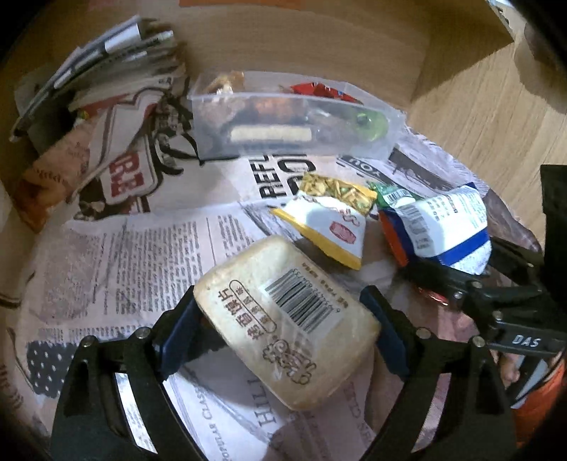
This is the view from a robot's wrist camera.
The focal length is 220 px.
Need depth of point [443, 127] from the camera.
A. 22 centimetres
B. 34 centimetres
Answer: B.
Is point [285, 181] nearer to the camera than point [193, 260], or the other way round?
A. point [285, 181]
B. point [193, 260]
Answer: B.
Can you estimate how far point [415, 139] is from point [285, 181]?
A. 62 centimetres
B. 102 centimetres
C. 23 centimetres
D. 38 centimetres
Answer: D.
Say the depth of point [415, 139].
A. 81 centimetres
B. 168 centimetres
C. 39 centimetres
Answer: C.
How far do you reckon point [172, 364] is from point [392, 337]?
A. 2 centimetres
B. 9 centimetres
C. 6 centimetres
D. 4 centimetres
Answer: B.
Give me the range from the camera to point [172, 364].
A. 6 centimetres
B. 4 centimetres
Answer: A.
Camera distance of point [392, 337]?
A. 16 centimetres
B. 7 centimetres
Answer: B.
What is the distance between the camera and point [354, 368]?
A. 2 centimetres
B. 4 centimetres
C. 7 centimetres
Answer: C.
